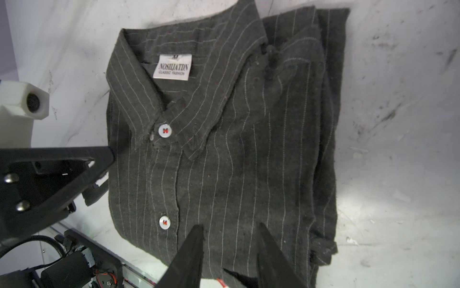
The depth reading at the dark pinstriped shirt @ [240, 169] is 12cm.
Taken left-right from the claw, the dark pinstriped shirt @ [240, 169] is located 1cm right.
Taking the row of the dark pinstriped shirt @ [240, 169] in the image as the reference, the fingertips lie below it.
